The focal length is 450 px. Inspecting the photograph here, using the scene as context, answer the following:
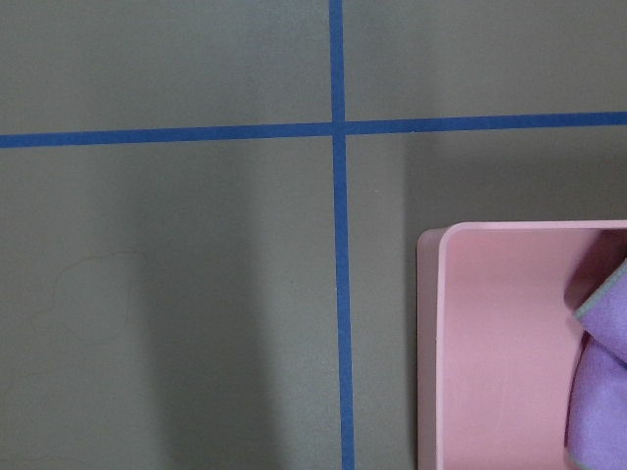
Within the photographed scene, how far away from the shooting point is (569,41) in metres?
0.339

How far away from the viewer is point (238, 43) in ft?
1.128

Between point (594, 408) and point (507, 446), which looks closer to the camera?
point (594, 408)

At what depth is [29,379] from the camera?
36.1 centimetres

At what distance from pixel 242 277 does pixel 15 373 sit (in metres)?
0.199

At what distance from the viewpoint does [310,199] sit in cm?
35.0

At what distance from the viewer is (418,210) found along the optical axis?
13.72 inches

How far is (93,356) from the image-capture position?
36.0cm

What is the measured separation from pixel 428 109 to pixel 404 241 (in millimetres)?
102

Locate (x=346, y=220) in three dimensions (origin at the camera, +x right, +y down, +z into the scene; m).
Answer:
(0.024, -0.010, 0.350)

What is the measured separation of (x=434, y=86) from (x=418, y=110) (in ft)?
0.069

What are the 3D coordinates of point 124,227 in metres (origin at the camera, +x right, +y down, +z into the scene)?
(-0.148, -0.005, 0.353)

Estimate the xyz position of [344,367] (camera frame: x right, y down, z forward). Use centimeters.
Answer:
(2.3, 10.6, 35.7)

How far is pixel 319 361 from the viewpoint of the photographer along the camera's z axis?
1.171ft

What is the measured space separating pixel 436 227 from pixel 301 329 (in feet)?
0.432

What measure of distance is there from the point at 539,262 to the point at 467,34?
0.595 ft

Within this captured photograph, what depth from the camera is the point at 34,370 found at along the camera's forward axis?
361 millimetres

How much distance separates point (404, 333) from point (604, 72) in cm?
24.9

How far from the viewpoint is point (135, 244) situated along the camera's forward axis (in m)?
0.354
